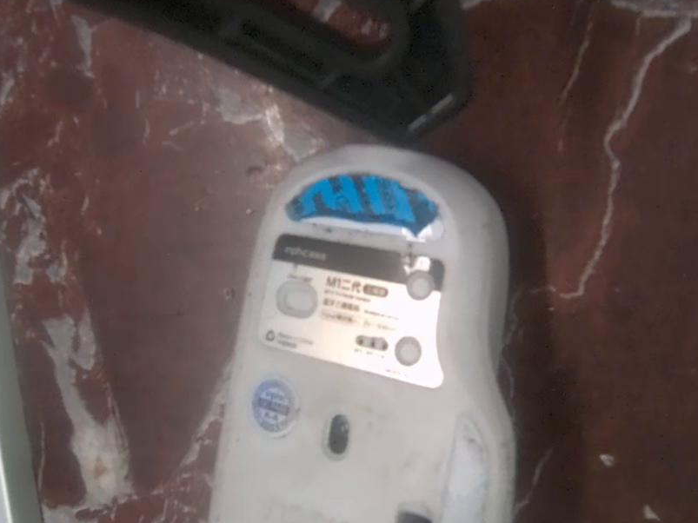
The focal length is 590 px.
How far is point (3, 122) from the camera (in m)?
0.163
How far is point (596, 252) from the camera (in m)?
0.133
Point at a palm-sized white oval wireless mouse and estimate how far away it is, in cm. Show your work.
Location: (367, 440)
Endpoints: (227, 407), (513, 436)
Size in the image = √((513 - 227)² + (436 - 407)²) = 287 px
Real size ≈ 6.0 cm
Distance = focal length · real size / size in the image = 590 · 6.0 / 287 = 12.3 cm
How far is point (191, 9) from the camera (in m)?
0.076
